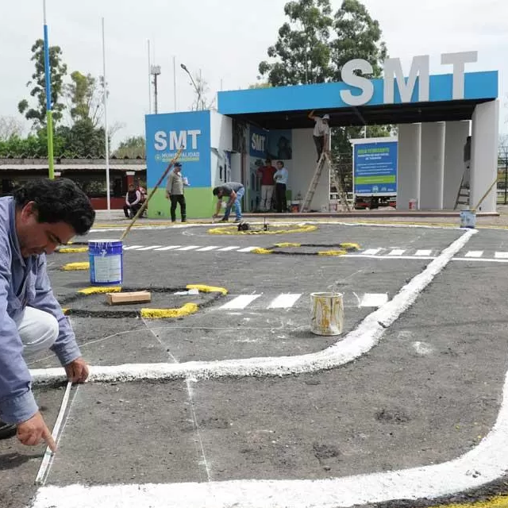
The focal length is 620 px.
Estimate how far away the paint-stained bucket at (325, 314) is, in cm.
475.4
